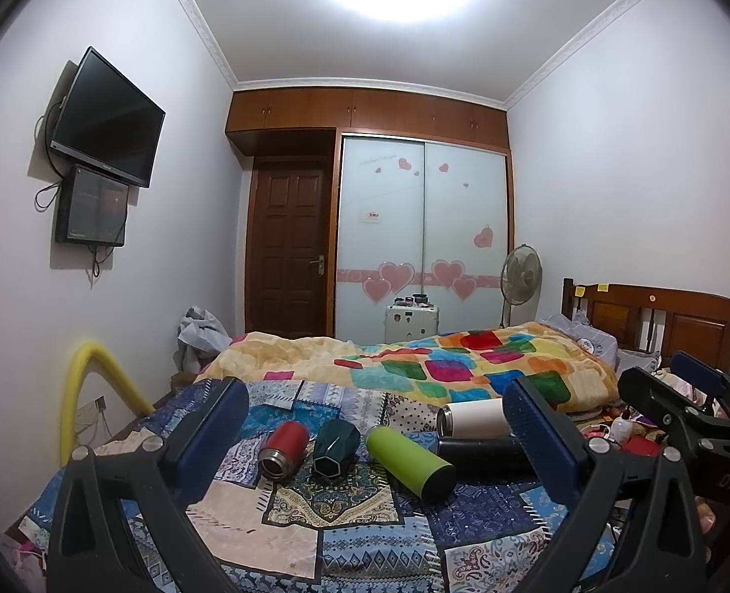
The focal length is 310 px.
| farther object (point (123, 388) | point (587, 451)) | point (123, 388) |
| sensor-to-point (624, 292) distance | 113.7 cm |
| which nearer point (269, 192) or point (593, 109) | point (593, 109) |
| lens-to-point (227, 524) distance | 27.2 cm |
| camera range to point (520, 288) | 192.1 cm |
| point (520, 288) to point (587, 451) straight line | 211.7 cm |
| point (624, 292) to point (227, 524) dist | 175.2 cm |
